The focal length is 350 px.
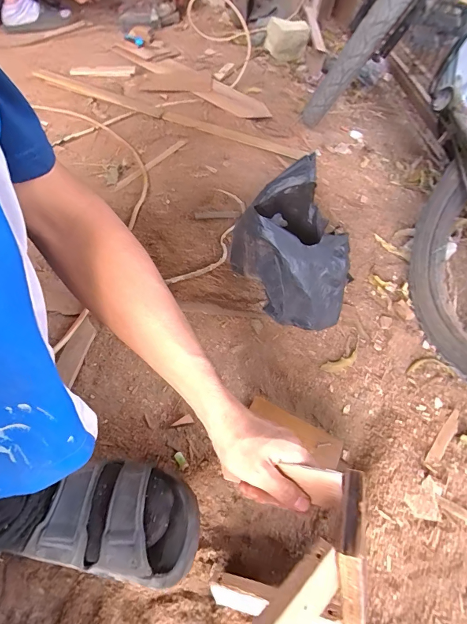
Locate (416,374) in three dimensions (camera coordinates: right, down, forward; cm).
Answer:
(31.1, 10.7, 59.4)

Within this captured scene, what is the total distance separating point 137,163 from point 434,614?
3.332 ft

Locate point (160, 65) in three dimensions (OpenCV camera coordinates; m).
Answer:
(-0.292, -0.987, 1.385)

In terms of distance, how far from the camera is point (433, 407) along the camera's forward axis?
555mm

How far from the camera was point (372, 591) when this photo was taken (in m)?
0.408

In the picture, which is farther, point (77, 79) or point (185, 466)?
point (77, 79)

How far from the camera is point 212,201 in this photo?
845mm

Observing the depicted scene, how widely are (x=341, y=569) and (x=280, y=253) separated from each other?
0.352 m

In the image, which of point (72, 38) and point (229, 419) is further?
point (72, 38)

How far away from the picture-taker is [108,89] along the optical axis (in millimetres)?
1220

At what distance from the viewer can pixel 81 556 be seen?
33.9 centimetres

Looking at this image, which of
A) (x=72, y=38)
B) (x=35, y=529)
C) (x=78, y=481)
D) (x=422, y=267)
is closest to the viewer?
(x=35, y=529)

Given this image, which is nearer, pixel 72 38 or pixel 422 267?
pixel 422 267

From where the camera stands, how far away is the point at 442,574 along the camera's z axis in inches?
16.83

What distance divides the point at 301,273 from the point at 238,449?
26.0cm

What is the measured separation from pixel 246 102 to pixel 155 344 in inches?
43.83

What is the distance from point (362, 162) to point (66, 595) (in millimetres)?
1170

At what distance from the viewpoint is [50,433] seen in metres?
0.272

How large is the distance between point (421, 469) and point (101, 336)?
0.526m

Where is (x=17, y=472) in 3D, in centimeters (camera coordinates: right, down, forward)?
(-17.5, 13.0, 28.3)

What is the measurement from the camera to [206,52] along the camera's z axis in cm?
148.9

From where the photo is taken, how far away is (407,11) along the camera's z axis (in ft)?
2.867

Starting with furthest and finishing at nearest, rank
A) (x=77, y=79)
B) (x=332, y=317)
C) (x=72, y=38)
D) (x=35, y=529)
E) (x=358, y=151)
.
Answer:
(x=72, y=38) → (x=77, y=79) → (x=358, y=151) → (x=332, y=317) → (x=35, y=529)
